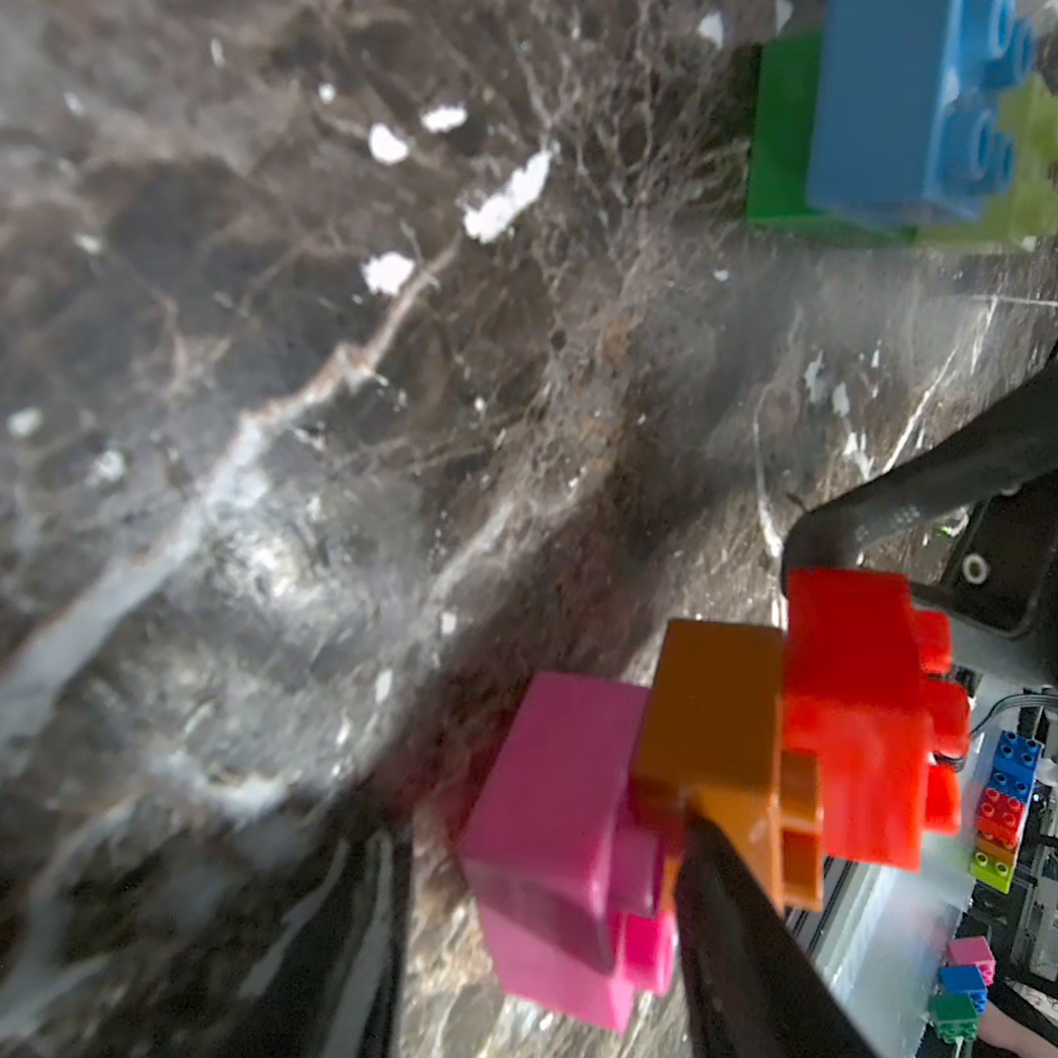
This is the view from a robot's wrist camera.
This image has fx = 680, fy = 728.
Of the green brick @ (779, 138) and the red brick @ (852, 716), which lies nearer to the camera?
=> the red brick
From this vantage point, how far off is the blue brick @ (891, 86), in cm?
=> around 10.3 centimetres
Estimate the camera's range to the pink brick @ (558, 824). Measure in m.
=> around 0.092 metres
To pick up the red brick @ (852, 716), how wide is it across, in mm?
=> around 27 millimetres
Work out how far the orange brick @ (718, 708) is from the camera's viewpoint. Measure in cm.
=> around 9.8 centimetres
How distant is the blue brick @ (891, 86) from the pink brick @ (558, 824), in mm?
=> around 112 millimetres
